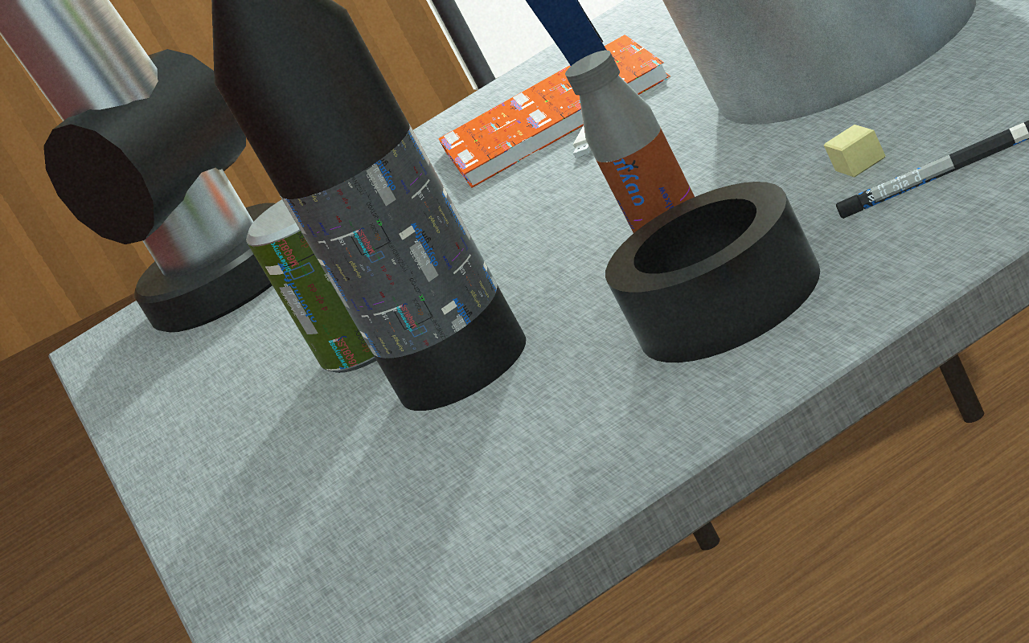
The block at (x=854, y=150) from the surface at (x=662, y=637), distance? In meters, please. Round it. 1.4
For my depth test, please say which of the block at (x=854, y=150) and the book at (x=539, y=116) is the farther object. book
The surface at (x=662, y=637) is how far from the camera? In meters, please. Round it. 2.5
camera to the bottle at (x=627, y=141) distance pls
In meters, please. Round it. 1.2
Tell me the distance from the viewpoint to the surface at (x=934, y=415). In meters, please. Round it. 2.6
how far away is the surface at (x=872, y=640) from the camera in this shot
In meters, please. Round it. 2.3
